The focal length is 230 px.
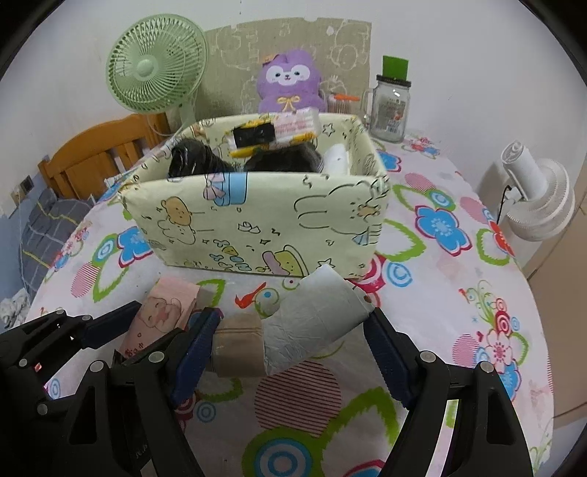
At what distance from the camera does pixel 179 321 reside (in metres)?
0.13

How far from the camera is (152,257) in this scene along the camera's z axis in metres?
0.21

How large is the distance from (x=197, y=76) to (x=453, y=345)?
521mm

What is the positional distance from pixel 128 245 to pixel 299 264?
0.728ft

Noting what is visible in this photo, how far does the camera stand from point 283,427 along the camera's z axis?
0.372 feet

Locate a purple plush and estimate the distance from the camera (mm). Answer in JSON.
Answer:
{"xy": [288, 83], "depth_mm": 358}

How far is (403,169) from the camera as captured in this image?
31.5 cm

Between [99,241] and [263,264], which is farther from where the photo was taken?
[99,241]

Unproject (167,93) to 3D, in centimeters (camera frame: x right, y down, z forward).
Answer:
(-22.6, -28.7, 28.8)

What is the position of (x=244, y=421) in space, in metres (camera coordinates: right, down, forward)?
(-0.031, 0.113, 0.117)

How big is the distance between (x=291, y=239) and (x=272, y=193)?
38 mm

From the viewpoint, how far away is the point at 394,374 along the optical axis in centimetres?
7.2

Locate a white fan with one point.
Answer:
[538,200]

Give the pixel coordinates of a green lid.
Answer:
(396,68)

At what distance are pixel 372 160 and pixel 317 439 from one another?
0.19 m

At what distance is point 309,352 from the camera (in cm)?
10.2

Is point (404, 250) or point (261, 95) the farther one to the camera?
point (261, 95)

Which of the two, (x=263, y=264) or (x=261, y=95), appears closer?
(x=263, y=264)

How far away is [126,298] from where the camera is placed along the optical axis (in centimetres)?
18.2

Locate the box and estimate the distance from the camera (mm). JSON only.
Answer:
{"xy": [257, 220], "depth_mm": 139}

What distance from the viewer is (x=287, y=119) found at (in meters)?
0.14
